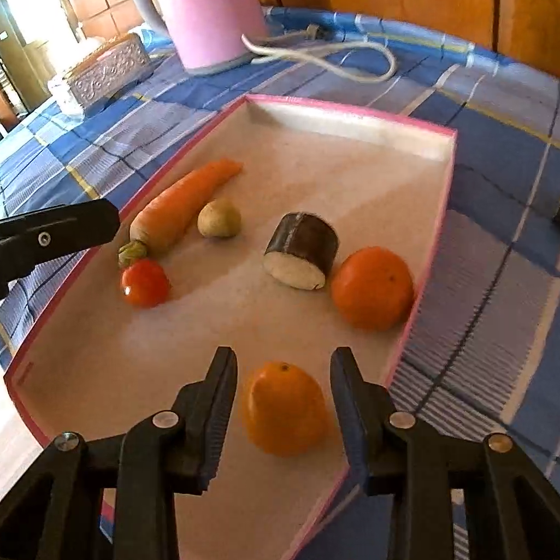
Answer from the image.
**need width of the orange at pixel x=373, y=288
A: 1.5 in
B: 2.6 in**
A: 1.5 in

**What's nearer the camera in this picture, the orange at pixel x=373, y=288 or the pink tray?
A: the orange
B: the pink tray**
A: the orange

